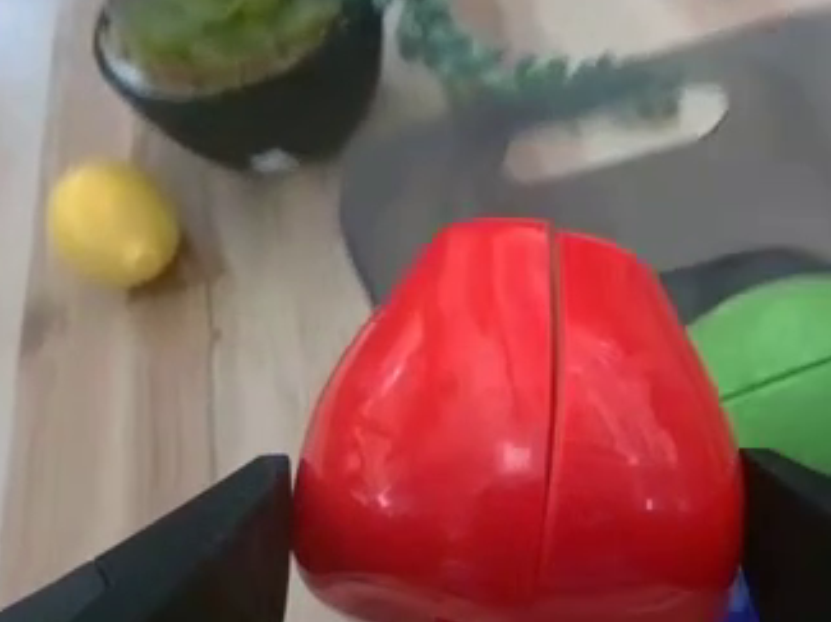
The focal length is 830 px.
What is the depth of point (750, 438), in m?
0.18
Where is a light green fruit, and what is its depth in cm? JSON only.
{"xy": [822, 351], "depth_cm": 18.2}
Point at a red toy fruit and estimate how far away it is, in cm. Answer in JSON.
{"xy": [520, 497], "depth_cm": 8.6}
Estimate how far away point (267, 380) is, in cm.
27.4
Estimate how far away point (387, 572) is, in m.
0.09
